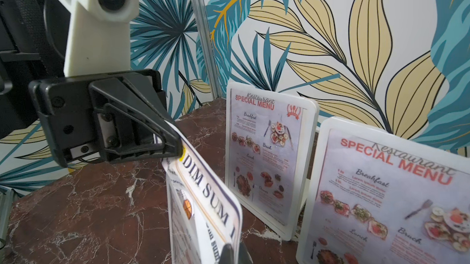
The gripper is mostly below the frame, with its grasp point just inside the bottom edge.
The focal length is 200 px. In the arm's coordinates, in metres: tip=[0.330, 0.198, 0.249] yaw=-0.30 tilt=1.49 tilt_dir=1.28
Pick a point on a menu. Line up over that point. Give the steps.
Menu: pixel (270, 132)
Going straight down, the gripper lands at: (233, 253)
Offset right in the picture ≈ 0.047 m
Offset up in the picture ≈ 0.216 m
Picture right, in the arm's axes = (cos(yaw), sin(yaw)) = (cos(-0.30), sin(-0.30)) = (0.955, -0.296)
Picture up, in the arm's axes = (-sin(yaw), cos(yaw)) = (0.296, 0.955)
Move = offset right * picture right + offset up * picture up = 0.047 * (0.955, -0.296) + 0.216 * (0.296, 0.955) = (0.109, 0.192) m
Goal = tip + move = (0.330, 0.198) + (0.109, 0.192) = (0.439, 0.390) m
Distance to move = sqrt(0.109^2 + 0.192^2) = 0.221 m
Lined up to begin with (within 0.02 m)? 0.221 >= 0.02, so no
